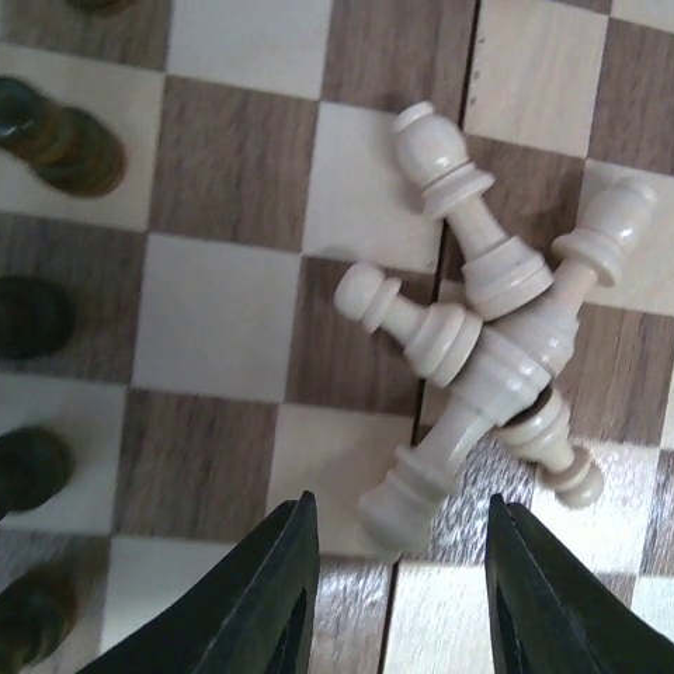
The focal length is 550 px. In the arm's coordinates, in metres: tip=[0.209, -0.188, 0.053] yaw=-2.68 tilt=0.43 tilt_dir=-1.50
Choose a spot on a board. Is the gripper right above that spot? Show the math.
Board: pixel (216, 318)
Spot straight below the gripper: (398, 517)
Offset right in the picture ~ -0.034 m
Offset up in the picture ~ 0.037 m
Picture right, in the arm's axes = (cos(yaw), sin(yaw)) = (cos(-2.68), sin(-2.68)) = (-0.895, -0.445)
Picture up, in the arm's axes = (-sin(yaw), cos(yaw)) = (0.445, -0.895)
Move = offset right * picture right + offset up * picture up = -0.034 * (-0.895, -0.445) + 0.037 * (0.445, -0.895) = (0.047, -0.018) m
New position = tip + move = (0.209, -0.188) + (0.047, -0.018) = (0.256, -0.206) m
Distance to move = sqrt(0.047**2 + (-0.018)**2) = 0.050 m
Lined up (within 0.02 m)? 0.050 >= 0.02, so no
